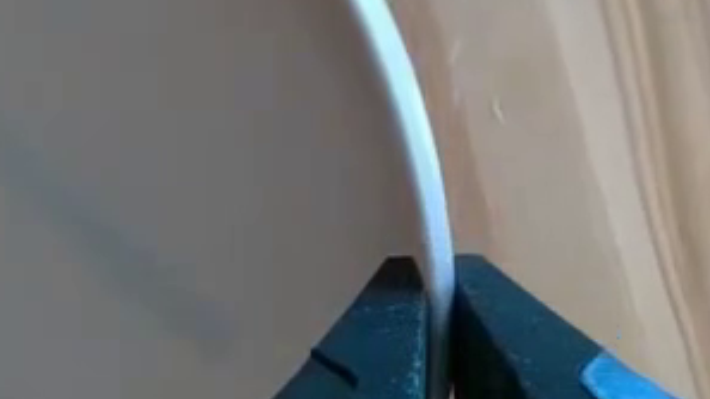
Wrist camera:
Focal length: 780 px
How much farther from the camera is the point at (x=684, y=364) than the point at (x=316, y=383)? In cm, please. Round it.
Subtracting the depth of the point at (x=316, y=383) from that of the point at (x=684, y=364) gives 19 centimeters.
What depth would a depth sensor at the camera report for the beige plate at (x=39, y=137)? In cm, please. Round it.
The photo places the beige plate at (x=39, y=137) at a depth of 13 centimeters.
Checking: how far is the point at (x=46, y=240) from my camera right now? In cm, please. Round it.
Relative to the camera, the point at (x=46, y=240) sits at a depth of 14 centimeters.
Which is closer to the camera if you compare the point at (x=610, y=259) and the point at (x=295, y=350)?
The point at (x=610, y=259) and the point at (x=295, y=350) differ in depth, and the closer of them is the point at (x=295, y=350).
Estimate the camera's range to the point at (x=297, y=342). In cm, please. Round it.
Relative to the camera, the point at (x=297, y=342) sits at a depth of 12 centimeters.
